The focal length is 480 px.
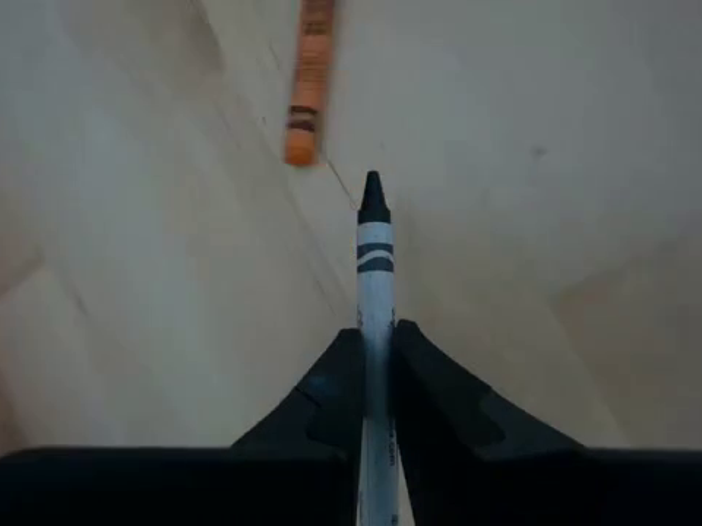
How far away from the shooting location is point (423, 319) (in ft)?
0.44

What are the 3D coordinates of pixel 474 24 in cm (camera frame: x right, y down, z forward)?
(3.3, -6.4, 12.9)

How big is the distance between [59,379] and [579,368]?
0.17 m

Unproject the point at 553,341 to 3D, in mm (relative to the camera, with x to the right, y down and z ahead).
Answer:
(52, 20, 125)

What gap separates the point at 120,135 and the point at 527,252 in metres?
0.13

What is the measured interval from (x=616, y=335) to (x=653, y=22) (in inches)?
3.03

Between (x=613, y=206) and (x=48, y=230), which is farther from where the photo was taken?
(x=48, y=230)

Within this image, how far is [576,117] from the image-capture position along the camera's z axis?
0.12m

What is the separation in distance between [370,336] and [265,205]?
0.06 meters

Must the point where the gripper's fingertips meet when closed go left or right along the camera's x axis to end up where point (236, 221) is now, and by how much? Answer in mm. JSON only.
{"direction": "left", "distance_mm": 41}

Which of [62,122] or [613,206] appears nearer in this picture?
[613,206]

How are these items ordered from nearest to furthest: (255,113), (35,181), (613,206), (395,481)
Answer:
(395,481) → (613,206) → (255,113) → (35,181)

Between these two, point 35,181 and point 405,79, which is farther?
point 35,181

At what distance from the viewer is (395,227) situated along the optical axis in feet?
0.44

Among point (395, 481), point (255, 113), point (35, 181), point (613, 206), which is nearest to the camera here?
point (395, 481)

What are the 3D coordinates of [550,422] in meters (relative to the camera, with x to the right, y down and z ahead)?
(0.051, 0.041, 0.125)

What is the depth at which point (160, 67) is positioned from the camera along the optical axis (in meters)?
0.15

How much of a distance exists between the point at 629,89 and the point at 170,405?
159 mm

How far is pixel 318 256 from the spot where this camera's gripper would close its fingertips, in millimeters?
40

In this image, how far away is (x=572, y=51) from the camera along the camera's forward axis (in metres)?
0.12

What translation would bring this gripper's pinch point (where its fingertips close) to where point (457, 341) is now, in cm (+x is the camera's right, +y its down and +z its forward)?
(2.3, 0.2, 2.1)

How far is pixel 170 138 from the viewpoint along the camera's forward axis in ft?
0.50

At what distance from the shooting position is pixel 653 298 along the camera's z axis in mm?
119

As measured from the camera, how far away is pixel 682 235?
0.386 ft

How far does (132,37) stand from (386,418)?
14.6 cm

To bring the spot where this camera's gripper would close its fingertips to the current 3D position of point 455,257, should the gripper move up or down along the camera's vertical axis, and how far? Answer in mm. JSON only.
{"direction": "up", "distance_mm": 20}

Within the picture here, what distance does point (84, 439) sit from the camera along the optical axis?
16.2 centimetres
